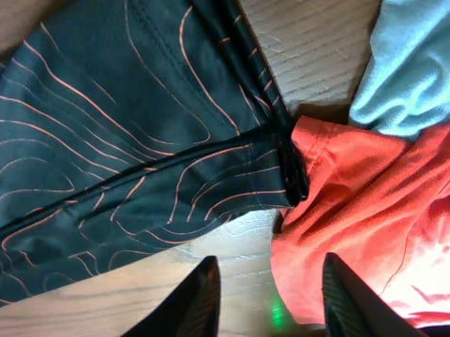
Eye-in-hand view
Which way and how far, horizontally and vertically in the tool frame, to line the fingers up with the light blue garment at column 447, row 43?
right by 76mm / up by 66mm

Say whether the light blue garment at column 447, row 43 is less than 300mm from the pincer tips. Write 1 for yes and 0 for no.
1

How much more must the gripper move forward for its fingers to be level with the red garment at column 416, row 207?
70mm

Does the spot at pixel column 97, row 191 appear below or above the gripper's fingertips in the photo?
above

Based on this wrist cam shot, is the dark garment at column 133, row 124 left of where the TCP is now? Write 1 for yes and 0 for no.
1

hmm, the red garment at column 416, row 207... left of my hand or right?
right

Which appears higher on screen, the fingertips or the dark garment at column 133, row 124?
the dark garment at column 133, row 124

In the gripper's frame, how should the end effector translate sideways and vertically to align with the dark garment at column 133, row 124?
left by 74mm / up by 23mm

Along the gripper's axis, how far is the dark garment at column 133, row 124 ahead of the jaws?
88mm

